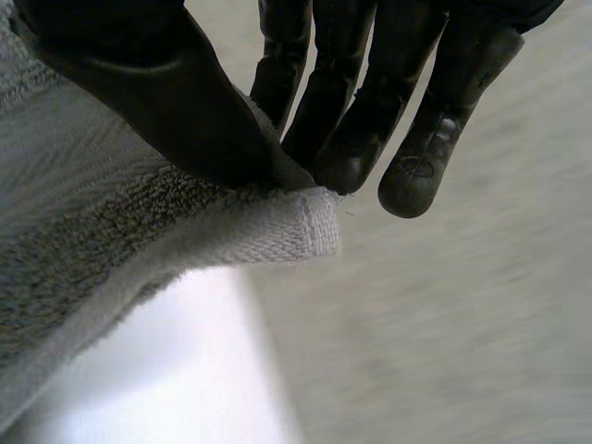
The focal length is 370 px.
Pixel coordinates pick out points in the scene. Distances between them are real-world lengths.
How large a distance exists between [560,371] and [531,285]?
0.352 feet

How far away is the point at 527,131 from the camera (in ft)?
1.60

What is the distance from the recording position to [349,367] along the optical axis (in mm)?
532

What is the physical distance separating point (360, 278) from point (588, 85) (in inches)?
15.52

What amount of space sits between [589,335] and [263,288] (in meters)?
0.44

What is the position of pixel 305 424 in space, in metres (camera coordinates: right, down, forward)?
(0.019, 0.308, 0.543)

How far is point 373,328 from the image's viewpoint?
20.75 inches

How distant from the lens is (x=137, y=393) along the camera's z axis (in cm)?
34.8

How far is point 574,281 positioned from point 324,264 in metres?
0.32

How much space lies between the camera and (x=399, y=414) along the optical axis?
0.50 metres

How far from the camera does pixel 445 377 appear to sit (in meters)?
0.49

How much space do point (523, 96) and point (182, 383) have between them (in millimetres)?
570

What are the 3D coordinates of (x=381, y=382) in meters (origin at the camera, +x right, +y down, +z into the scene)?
(0.126, 0.232, 0.515)

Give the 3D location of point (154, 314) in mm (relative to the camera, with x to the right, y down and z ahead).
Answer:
(-157, 109, 414)

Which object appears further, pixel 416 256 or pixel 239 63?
pixel 239 63

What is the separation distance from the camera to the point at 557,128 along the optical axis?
47.8cm

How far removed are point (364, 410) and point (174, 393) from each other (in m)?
0.28

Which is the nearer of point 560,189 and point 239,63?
point 560,189

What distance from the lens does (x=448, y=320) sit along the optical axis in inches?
19.52

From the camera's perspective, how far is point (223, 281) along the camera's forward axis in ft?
1.82

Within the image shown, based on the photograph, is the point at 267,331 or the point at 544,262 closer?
the point at 544,262
